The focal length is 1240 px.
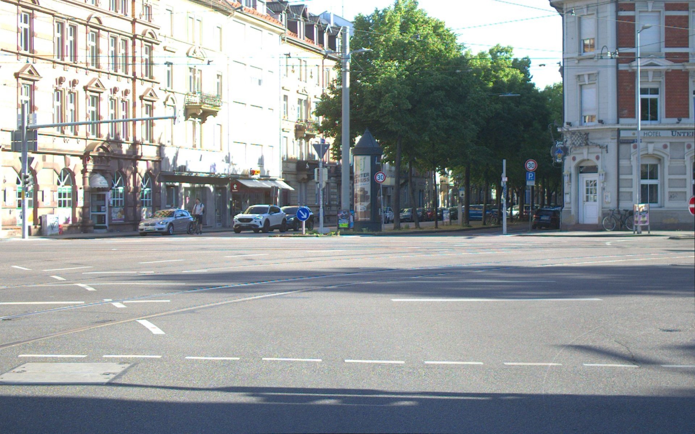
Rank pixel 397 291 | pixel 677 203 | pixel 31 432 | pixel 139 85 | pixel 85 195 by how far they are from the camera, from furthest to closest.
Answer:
pixel 139 85 > pixel 85 195 > pixel 677 203 > pixel 397 291 > pixel 31 432

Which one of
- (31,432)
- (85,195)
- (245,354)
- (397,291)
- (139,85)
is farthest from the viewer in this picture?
(139,85)

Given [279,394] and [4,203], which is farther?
[4,203]

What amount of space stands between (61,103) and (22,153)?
464cm

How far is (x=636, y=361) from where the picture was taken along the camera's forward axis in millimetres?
11362

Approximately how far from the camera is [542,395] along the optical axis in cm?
922

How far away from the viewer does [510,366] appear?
10877mm

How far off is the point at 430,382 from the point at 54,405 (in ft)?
9.87

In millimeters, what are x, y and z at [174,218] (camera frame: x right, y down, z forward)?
(-9054, 317, 65707)

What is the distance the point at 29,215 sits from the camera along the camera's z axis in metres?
61.2

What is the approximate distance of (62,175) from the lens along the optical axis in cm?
6390

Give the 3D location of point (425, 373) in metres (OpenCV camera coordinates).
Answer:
(0.67, 1.34, 10.39)

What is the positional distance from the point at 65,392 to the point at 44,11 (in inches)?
2210

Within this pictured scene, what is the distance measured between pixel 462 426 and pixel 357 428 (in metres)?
0.69

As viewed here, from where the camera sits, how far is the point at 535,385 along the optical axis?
9799 mm

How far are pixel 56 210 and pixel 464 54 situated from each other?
24.2 meters

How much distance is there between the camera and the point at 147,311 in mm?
14962

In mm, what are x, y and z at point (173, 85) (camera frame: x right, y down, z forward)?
(-10645, -7795, 76728)

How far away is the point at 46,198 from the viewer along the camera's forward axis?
6288 centimetres

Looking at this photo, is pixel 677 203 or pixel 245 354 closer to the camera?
pixel 245 354

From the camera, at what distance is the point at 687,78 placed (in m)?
57.5

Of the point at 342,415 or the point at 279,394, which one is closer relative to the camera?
the point at 342,415

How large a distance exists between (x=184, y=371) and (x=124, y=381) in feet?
2.27
